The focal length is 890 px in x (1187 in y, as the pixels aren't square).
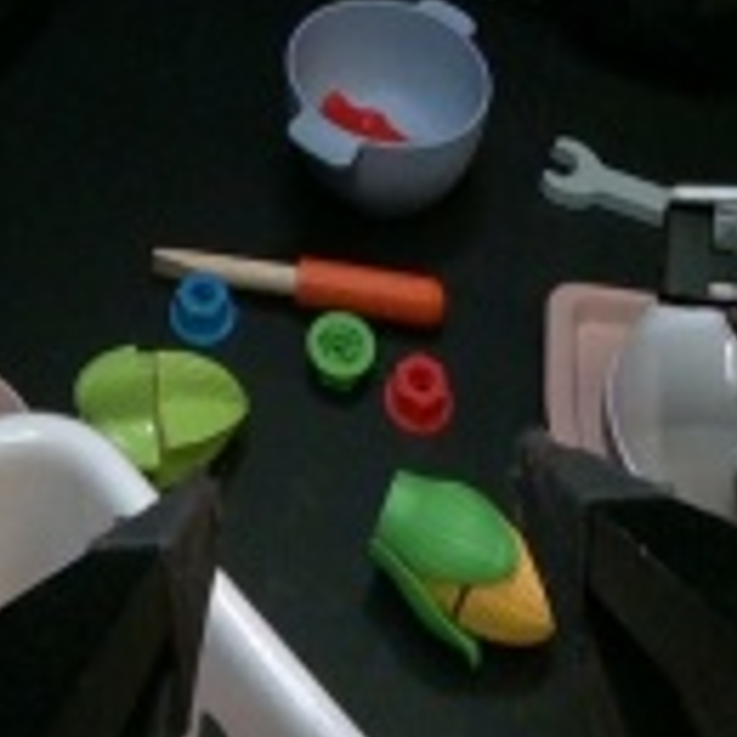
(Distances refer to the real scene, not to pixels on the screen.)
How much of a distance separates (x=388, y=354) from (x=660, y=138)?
247 mm

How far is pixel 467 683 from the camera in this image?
0.367m

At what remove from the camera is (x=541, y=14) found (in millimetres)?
651

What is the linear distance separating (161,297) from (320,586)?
15.1 centimetres

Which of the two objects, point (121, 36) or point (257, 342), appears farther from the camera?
point (121, 36)

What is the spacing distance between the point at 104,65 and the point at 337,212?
0.578 ft

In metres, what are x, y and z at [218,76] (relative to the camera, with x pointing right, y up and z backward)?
(-0.096, 0.141, -0.568)

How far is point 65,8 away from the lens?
1.927 ft

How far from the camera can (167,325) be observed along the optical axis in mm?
450

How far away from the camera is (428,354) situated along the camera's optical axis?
1.512 ft

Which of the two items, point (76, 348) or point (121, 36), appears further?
point (121, 36)

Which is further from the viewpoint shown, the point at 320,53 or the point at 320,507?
the point at 320,53

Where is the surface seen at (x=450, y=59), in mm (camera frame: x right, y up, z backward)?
(50, 142, -543)

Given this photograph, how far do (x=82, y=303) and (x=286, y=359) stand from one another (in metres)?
0.107

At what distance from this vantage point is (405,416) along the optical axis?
1.426 feet

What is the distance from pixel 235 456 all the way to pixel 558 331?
177 millimetres

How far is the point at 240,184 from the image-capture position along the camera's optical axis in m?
0.515

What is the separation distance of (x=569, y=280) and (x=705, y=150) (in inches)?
6.03

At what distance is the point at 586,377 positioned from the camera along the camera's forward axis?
1.528 feet

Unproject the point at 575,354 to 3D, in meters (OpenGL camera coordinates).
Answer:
(0.110, 0.006, -0.473)

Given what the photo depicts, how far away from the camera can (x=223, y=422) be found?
400 mm
